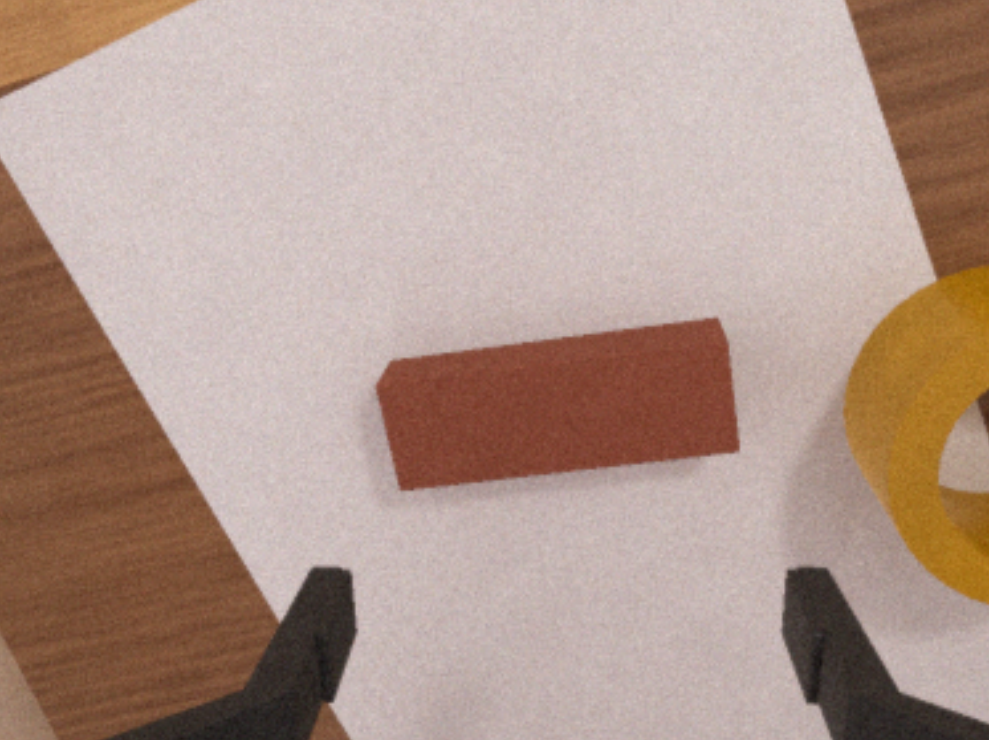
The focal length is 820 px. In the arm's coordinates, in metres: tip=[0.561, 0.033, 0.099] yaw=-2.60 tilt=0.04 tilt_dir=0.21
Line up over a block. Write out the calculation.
Block: at (560, 404)
Spot straight below the gripper: (579, 317)
Offset right in the picture: about -0.006 m
Offset up in the picture: about -0.025 m
Picture right, in the arm's axes = (cos(yaw), sin(yaw)) = (cos(-2.60), sin(-2.60)) = (-0.857, -0.516)
Picture up, in the arm's axes = (-sin(yaw), cos(yaw)) = (0.516, -0.857)
Move = offset right * picture right + offset up * picture up = -0.006 * (-0.857, -0.516) + (-0.025) * (0.516, -0.857) = (-0.008, 0.025) m
New position = tip + move = (0.561, 0.033) + (-0.008, 0.025) = (0.553, 0.058) m
Length of the move = sqrt((-0.008)^2 + 0.025^2) = 0.026 m
Already lined up (within 0.02 m)? 0.026 >= 0.02, so no
